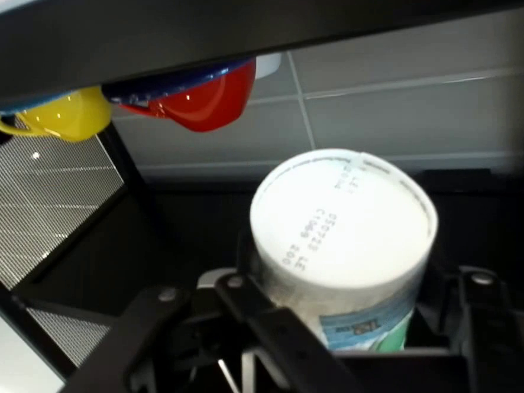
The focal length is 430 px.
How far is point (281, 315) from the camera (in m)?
0.099
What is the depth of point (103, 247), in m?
0.657
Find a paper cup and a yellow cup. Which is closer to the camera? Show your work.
Paper cup: pixel (343, 214), depth: about 15.0 cm
Yellow cup: pixel (73, 117), depth: about 39.2 cm
Comparison: 15.0 < 39.2
Closer to the camera: paper cup
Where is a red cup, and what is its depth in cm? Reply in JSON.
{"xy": [207, 106], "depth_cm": 31.1}
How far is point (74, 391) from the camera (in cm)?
8.3
